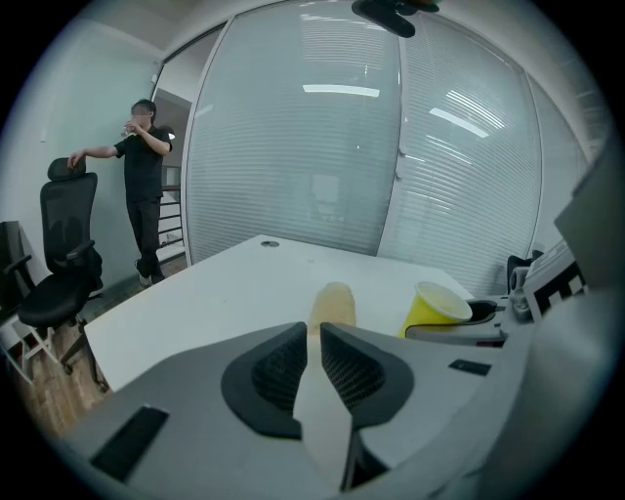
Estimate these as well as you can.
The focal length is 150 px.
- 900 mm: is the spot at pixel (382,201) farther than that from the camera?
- No.
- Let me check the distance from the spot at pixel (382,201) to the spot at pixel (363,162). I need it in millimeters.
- The distance is about 168 mm.
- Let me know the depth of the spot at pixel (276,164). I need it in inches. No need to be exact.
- Around 22 in.
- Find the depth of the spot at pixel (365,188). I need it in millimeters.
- About 532 mm from the camera.
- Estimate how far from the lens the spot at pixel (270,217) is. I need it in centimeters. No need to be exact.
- 64 cm, roughly.
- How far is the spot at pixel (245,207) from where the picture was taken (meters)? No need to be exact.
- 0.65 m or so.
